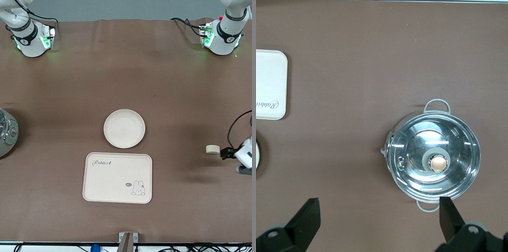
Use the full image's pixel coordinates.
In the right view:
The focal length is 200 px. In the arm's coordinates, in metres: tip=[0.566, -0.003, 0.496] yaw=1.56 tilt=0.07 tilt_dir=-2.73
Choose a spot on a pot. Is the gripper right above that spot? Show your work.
Pot: at (434, 157)
Spot straight below the gripper: (392, 141)
Offset right in the image ≈ 0.102 m
Offset up in the image ≈ -0.032 m
Image right, in the arm's axes = (cos(yaw), sin(yaw)) = (cos(1.56), sin(1.56)) = (0.011, 1.000)
Image up, in the arm's axes = (-sin(yaw), cos(yaw)) = (-1.000, 0.011)
Move = offset right × image right + offset up × image up = 0.102 × (0.011, 1.000) + (-0.032) × (-1.000, 0.011) = (0.033, 0.102) m
Target = tip + move = (0.566, -0.003) + (0.033, 0.102) = (0.599, 0.099) m
Distance to move = √(0.033² + 0.102²) = 0.107 m
Lined up (within 0.02 m)? 0.107 ≥ 0.02, so no
